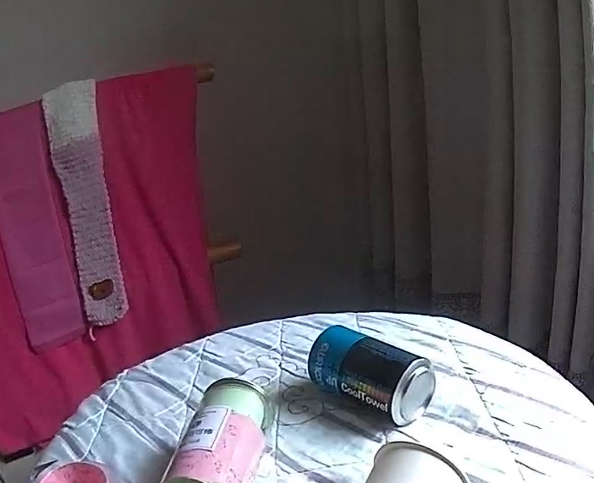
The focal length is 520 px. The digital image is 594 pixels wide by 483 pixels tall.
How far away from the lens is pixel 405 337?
58.2cm

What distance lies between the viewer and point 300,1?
152.0 cm

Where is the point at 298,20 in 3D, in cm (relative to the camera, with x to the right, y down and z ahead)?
(-1.6, -69.6, 153.0)

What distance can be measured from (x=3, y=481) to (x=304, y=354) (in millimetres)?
1071

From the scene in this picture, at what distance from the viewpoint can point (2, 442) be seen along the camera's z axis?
42.76 inches

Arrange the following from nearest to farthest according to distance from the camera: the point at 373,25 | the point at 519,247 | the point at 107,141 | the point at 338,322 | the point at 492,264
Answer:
1. the point at 338,322
2. the point at 519,247
3. the point at 492,264
4. the point at 107,141
5. the point at 373,25

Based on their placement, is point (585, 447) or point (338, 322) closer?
point (585, 447)

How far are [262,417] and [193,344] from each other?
0.25m

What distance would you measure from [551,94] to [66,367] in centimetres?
118.7

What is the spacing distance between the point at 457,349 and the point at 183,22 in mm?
1267

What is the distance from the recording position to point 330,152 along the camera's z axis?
5.370 feet

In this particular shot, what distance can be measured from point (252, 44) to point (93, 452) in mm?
1315

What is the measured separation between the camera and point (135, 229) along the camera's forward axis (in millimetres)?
1190

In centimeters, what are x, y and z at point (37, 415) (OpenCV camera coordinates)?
(-65.3, 38.1, 112.6)

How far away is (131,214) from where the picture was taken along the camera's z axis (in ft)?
3.88

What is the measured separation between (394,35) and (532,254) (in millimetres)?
628

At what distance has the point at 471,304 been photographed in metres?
1.19

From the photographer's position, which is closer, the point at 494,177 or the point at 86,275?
the point at 494,177

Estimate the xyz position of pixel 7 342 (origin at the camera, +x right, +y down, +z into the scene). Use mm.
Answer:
(-690, 189, 1088)

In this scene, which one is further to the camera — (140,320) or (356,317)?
(140,320)

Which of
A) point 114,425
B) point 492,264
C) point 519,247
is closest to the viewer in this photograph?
point 114,425

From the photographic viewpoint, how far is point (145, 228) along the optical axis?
120.1 cm

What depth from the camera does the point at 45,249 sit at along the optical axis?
1.11 metres
